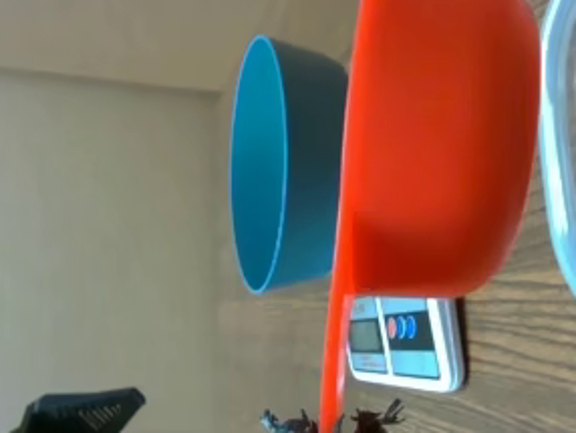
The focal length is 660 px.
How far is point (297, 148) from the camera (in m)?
0.351
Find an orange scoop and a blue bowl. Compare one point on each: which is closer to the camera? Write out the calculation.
Orange scoop: at (444, 85), depth: about 9.2 cm
Blue bowl: at (291, 87), depth: about 36.0 cm
Depths: 9.2 < 36.0
Closer to the camera: orange scoop
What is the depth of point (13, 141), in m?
1.084
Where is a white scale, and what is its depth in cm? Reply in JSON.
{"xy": [403, 333], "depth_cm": 40.9}
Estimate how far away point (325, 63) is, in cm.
39.2
